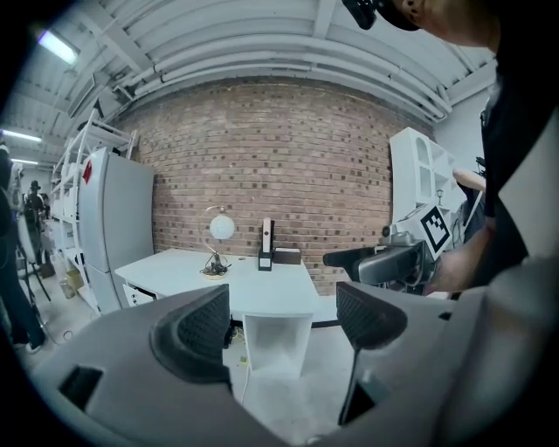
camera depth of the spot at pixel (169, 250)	96 centimeters
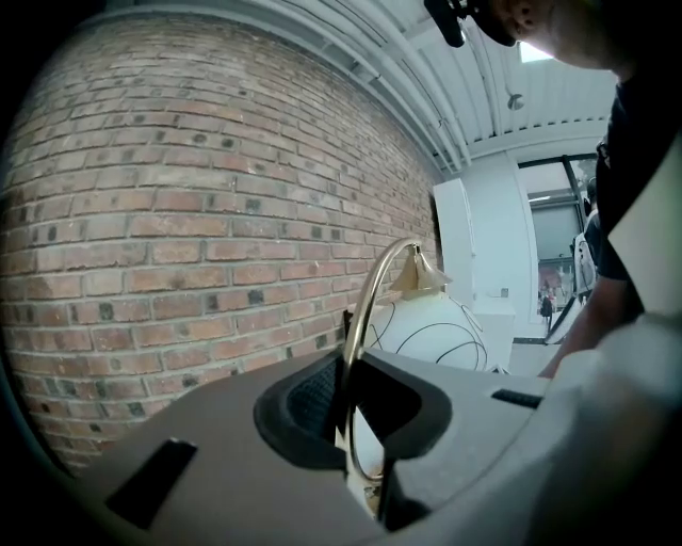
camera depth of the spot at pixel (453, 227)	118 centimeters
